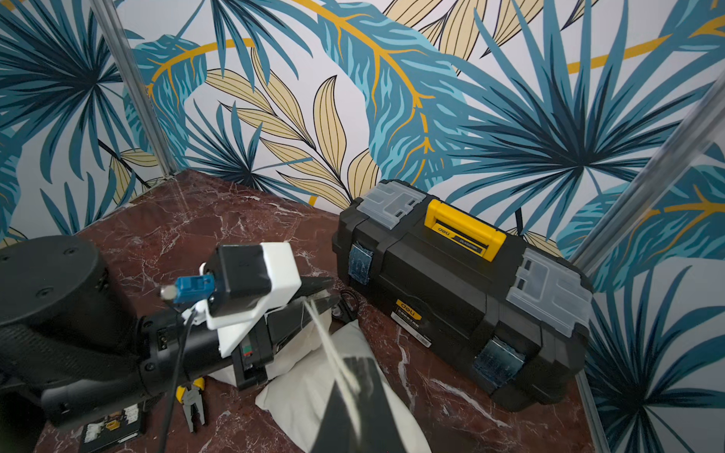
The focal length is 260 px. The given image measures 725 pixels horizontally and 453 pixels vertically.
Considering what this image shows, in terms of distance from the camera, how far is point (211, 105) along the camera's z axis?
68.7 centimetres

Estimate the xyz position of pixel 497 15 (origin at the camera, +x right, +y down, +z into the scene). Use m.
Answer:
(0.227, -0.331, 0.436)

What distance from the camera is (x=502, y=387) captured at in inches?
16.04

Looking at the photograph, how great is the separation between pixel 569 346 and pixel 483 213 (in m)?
0.352

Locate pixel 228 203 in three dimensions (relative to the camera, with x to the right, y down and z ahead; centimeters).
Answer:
(-39.4, -6.4, 74.9)

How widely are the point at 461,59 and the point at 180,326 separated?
1.853ft

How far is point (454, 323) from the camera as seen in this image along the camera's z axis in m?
0.415

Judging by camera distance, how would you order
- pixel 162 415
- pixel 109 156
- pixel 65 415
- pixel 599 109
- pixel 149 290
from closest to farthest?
pixel 65 415
pixel 162 415
pixel 599 109
pixel 149 290
pixel 109 156

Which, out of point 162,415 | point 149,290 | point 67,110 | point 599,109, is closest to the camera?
point 162,415

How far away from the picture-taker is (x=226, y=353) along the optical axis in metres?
0.186

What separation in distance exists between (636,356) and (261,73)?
2.959 feet

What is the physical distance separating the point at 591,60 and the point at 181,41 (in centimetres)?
85.2

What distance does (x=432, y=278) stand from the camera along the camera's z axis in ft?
1.333

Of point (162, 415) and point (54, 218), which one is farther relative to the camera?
point (54, 218)

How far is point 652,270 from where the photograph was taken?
0.464 metres

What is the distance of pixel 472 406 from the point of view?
17.45 inches

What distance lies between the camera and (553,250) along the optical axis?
64.4cm

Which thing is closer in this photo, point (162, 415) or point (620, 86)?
point (162, 415)

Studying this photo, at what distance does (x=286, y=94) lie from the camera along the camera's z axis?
612 millimetres

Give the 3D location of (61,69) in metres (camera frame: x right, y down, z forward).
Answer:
(-0.684, -0.333, 0.564)

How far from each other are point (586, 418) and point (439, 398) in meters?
0.249

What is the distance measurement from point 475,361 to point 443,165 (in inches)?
15.00

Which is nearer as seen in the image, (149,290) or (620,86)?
(620,86)
